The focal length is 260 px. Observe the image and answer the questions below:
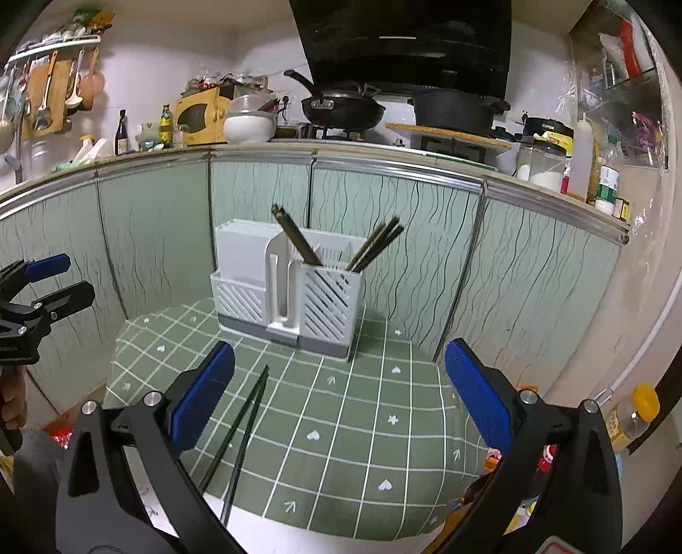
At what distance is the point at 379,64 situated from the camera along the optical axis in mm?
850

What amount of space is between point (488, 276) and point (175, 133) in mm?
1436

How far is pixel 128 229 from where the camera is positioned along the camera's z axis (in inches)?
24.15

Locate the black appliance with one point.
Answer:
(547, 127)

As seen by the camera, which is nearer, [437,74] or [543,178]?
[543,178]

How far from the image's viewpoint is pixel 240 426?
0.901ft

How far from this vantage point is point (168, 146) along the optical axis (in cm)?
101.6

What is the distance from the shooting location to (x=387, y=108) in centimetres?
101.8

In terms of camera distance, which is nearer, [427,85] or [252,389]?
[252,389]

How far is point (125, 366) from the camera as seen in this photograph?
0.30m

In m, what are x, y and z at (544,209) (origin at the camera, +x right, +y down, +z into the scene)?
(0.467, -0.142, 0.446)

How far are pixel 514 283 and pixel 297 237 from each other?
53.0 cm

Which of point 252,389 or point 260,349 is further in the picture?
point 260,349

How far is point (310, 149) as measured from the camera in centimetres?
66.3

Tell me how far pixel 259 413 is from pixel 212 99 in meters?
1.25

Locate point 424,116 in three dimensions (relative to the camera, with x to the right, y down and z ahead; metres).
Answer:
(0.283, -0.513, 0.722)

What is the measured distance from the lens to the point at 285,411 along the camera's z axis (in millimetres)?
308

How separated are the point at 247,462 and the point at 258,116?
2.918ft
